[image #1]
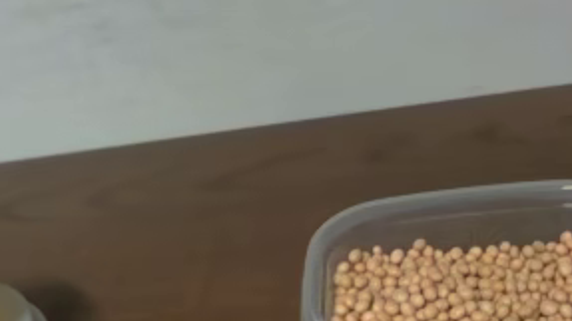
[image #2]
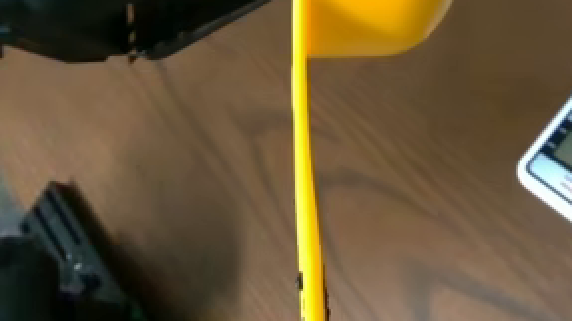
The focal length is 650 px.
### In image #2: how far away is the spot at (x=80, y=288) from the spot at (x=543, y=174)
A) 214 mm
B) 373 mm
B) 373 mm

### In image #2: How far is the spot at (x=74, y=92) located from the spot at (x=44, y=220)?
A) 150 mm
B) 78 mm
A) 150 mm

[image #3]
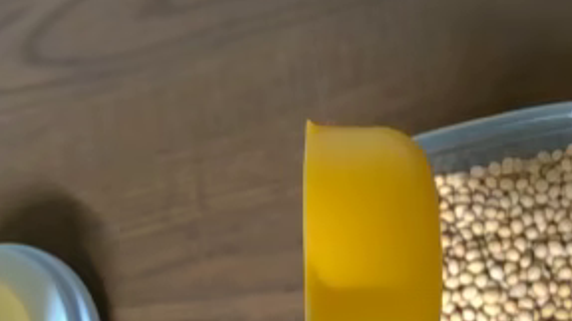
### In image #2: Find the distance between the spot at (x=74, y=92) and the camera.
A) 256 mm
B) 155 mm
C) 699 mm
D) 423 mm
C) 699 mm

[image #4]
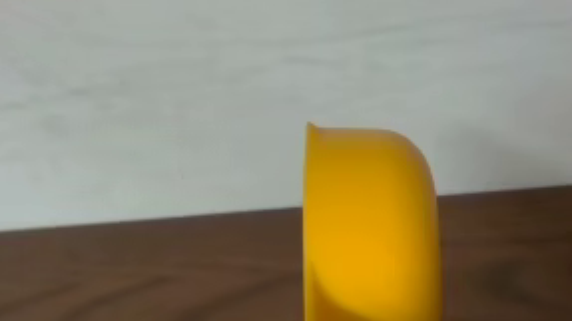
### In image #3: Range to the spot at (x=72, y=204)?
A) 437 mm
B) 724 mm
A) 437 mm

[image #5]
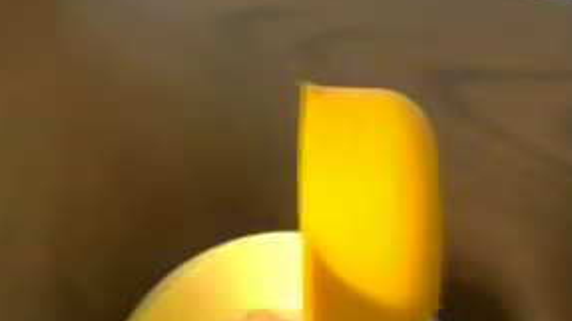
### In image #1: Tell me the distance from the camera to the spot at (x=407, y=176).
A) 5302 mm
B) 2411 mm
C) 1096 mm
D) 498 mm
D) 498 mm

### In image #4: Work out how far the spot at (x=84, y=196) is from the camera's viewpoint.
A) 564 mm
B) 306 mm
A) 564 mm

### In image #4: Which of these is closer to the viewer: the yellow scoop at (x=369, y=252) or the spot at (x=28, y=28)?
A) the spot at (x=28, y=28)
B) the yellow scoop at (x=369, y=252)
B) the yellow scoop at (x=369, y=252)

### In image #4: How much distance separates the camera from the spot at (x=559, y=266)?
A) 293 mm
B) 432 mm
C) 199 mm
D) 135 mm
B) 432 mm

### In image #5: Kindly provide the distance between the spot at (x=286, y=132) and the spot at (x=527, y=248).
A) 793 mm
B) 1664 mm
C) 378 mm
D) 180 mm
D) 180 mm

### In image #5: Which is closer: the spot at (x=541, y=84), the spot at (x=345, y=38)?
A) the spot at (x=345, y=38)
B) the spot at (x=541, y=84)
B) the spot at (x=541, y=84)

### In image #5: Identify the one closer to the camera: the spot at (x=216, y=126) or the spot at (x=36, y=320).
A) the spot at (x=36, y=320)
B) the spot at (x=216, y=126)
A) the spot at (x=36, y=320)

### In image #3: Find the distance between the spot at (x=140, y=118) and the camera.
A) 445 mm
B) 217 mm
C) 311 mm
A) 445 mm

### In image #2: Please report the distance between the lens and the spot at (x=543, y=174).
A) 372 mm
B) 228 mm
A) 372 mm

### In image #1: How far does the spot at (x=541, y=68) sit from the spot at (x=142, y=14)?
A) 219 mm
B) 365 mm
B) 365 mm

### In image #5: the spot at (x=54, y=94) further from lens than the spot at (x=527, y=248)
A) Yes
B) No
A) Yes

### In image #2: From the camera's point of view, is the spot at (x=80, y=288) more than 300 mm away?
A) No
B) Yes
B) Yes

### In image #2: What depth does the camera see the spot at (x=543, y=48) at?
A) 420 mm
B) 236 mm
A) 420 mm

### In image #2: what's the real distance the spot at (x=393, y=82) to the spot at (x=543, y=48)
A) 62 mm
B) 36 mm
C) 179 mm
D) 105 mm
D) 105 mm

